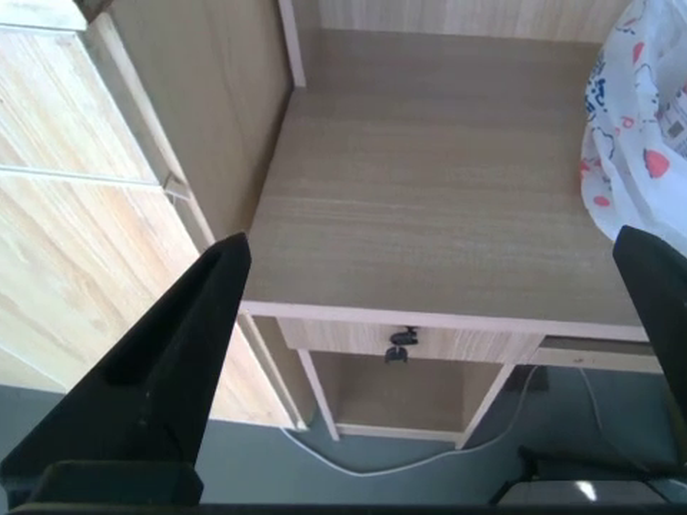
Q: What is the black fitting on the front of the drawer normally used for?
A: It is normally used as a handle for pulling the drawer open.
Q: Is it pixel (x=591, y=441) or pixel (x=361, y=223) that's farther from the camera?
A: pixel (x=591, y=441)
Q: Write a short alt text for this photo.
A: A robot gripper's two dark fingers point toward a light wooden desk with a drawer, with a patterned white plastic bag at the right.
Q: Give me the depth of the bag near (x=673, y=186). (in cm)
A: 39.6 centimetres
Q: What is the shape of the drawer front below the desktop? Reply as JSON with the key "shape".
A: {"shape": "rectangular"}
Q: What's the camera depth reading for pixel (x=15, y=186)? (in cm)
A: 41.6 centimetres
